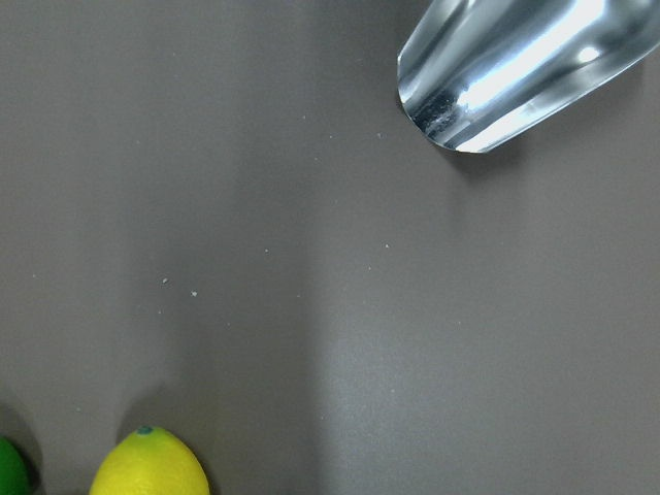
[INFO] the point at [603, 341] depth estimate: 11.0 inches
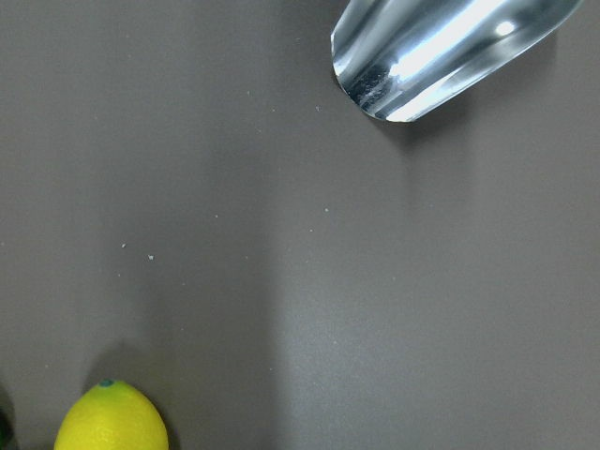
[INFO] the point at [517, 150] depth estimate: 10.6 inches
